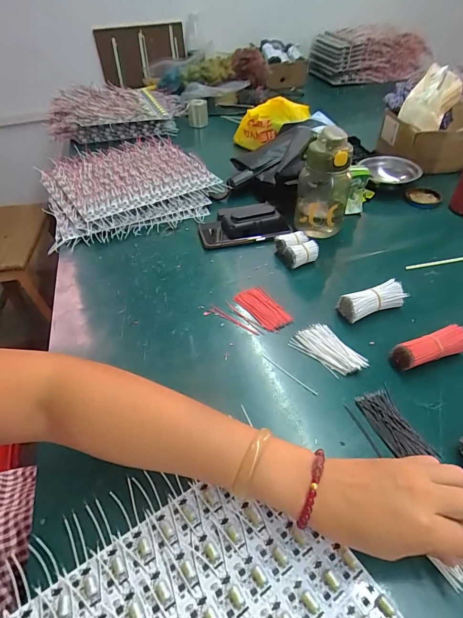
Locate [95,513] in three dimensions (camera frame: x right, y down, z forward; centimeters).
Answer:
(-12.0, 18.1, 31.0)

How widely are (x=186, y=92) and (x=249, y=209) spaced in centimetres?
66.9

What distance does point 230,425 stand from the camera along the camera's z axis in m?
0.298

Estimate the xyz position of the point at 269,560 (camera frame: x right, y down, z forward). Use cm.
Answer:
(3.2, 20.9, 29.0)

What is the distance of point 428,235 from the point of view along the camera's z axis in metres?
0.614

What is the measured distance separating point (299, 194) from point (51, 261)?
36.01 inches

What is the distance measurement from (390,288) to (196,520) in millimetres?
375

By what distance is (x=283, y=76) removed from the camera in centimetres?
113.6

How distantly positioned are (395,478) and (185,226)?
1.770ft

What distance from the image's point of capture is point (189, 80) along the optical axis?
107.3cm

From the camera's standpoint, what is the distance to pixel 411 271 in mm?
554

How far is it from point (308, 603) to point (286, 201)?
0.592 metres

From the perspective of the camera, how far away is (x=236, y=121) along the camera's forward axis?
1.030 metres

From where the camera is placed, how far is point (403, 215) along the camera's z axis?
67.9 centimetres

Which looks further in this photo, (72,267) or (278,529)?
(72,267)

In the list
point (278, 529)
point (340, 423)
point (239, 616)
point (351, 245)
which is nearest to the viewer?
point (239, 616)

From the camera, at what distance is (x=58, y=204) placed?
683 mm

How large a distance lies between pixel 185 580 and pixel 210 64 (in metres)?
1.218

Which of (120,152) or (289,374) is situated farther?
(120,152)

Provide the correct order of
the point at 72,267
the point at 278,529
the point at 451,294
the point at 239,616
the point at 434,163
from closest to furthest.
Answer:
the point at 239,616 → the point at 278,529 → the point at 451,294 → the point at 72,267 → the point at 434,163

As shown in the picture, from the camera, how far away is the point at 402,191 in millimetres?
707

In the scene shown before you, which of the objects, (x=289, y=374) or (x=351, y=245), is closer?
(x=289, y=374)

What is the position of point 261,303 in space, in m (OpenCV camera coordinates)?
(0.043, -0.007, 0.504)
